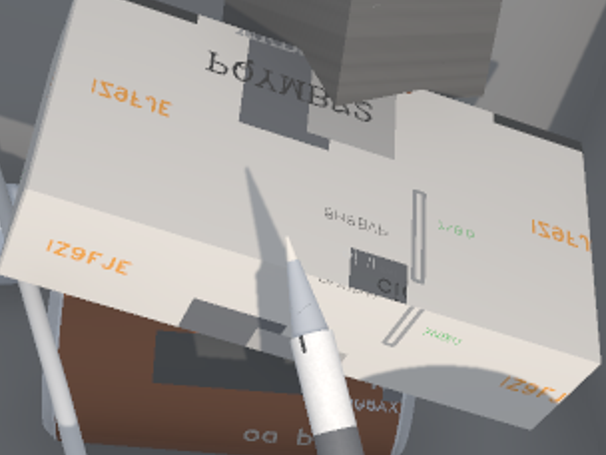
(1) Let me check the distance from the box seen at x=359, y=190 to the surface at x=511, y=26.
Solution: 164mm
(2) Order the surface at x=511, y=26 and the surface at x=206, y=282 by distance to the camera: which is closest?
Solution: the surface at x=206, y=282
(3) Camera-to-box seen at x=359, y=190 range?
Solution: 388mm
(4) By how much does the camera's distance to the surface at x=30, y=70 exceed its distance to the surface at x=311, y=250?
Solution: 165mm
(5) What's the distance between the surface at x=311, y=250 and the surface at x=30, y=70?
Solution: 211mm
